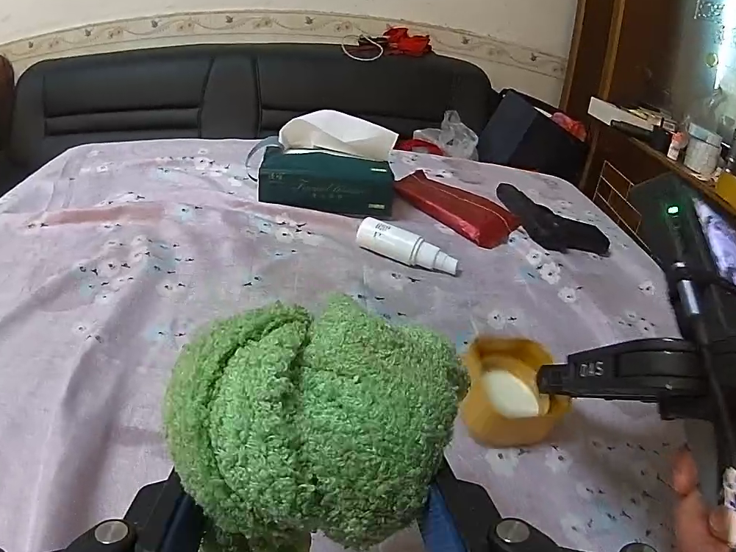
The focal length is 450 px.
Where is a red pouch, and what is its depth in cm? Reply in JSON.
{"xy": [481, 220], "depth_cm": 46.9}
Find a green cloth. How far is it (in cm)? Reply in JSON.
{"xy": [301, 422], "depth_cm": 8.4}
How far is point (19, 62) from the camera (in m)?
1.41
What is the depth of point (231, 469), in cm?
8.0
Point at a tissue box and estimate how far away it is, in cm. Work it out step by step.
Location: (309, 180)
Edges: (259, 171), (392, 191)
Size in pixels = sqrt((392 - 259)**2 + (191 - 171)**2) = 134 px
Physical size ~ 14.3 cm
Depth = focal length * physical size / size in pixels = 450 * 14.3 / 134 = 48.0 cm
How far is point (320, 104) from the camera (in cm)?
136.7
